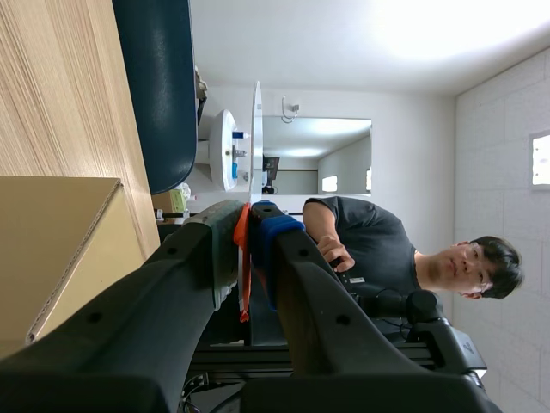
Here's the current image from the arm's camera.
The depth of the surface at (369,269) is 109.8 cm.
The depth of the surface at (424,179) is 270.0 cm.
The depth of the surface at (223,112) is 224.7 cm.
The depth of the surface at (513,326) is 213.9 cm.
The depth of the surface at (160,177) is 57.7 cm.
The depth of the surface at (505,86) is 219.2 cm.
